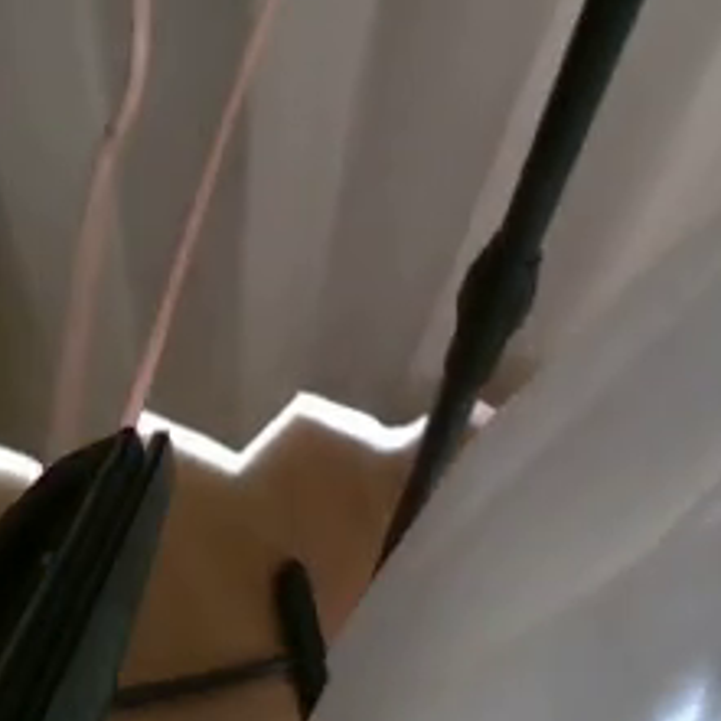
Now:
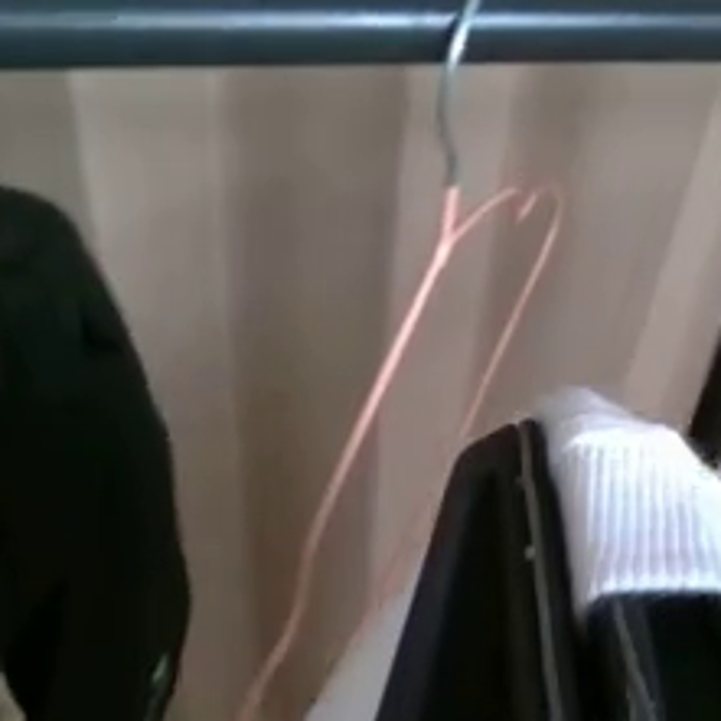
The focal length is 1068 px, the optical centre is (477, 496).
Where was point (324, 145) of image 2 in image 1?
out of view
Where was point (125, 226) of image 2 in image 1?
out of view
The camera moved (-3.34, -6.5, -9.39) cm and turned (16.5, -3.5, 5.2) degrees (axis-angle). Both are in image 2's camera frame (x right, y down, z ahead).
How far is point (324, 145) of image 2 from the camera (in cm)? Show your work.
Same point in image 1: out of view, so can't triangulate
Depth ~ 75.1 cm
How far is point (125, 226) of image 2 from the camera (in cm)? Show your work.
Same point in image 1: out of view, so can't triangulate
Depth ~ 75.3 cm
